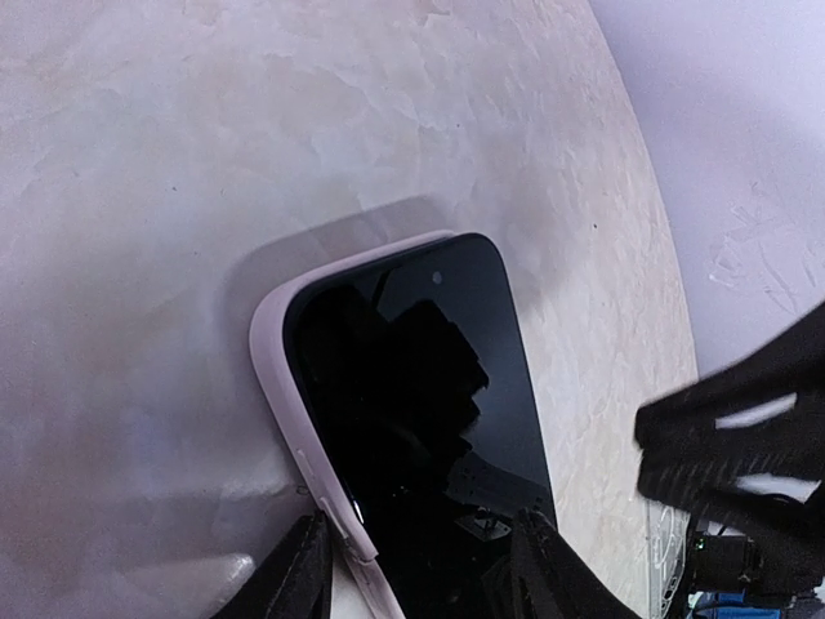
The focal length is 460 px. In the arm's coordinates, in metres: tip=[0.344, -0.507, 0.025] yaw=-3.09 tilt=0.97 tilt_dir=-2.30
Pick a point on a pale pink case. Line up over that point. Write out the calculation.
Pale pink case: pixel (273, 388)
Where the gripper would land: (389, 526)
Offset right in the image ≈ -0.028 m
Offset up in the image ≈ 0.034 m
Image right, in the arm's axes = (cos(yaw), sin(yaw)) = (cos(-3.09), sin(-3.09)) = (-0.999, -0.052)
Image up, in the arm's axes = (-sin(yaw), cos(yaw)) = (0.052, -0.999)
Move = offset right × image right + offset up × image up = -0.028 × (-0.999, -0.052) + 0.034 × (0.052, -0.999) = (0.030, -0.033) m
Goal = tip + move = (0.344, -0.507) + (0.030, -0.033) = (0.374, -0.540) m
Distance to move = √(0.030² + (-0.033)²) = 0.045 m
Lined up to begin with (within 0.02 m)? 0.045 ≥ 0.02, so no
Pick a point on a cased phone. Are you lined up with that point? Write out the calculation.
Cased phone: pixel (413, 427)
Where the gripper would land: (389, 526)
Offset right in the image ≈ 0.012 m
Offset up in the image ≈ 0.023 m
Image right, in the arm's axes = (cos(yaw), sin(yaw)) = (cos(-3.09), sin(-3.09)) = (-0.999, -0.052)
Image up, in the arm's axes = (-sin(yaw), cos(yaw)) = (0.052, -0.999)
Move = offset right × image right + offset up × image up = 0.012 × (-0.999, -0.052) + 0.023 × (0.052, -0.999) = (-0.011, -0.024) m
Goal = tip + move = (0.344, -0.507) + (-0.011, -0.024) = (0.333, -0.531) m
Distance to move = √((-0.011)² + (-0.024)²) = 0.026 m
Lined up (within 0.02 m)? 0.026 ≥ 0.02, so no
